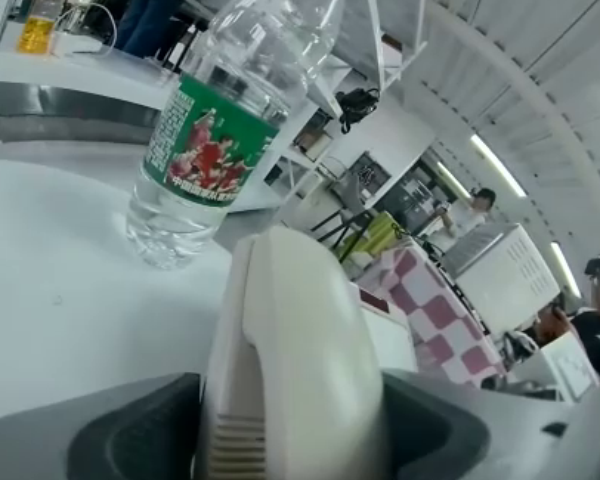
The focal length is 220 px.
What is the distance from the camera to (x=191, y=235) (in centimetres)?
13.5

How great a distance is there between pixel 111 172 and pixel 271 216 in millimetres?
1406

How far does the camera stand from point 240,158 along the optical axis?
11.0cm

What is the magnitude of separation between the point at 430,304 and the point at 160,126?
0.645 metres

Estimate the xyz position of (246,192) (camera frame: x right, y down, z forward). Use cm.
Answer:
(-39.3, -35.4, 160.3)

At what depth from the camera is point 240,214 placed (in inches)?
66.51

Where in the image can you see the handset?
(287, 429)

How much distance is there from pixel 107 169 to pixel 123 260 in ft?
3.392

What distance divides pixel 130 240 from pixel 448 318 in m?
0.673

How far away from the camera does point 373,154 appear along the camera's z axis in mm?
5028

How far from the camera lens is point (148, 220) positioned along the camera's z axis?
12.3 centimetres

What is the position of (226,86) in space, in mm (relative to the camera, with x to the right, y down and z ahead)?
(-31, -70, 87)

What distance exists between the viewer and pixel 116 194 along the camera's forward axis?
0.520 feet

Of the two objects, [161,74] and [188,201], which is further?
[161,74]

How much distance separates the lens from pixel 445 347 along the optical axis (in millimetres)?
519

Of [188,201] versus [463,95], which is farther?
[463,95]

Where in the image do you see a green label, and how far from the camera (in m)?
(219, 141), 0.100 m

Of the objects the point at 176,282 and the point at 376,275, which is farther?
the point at 376,275

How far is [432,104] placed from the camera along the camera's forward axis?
376.0cm
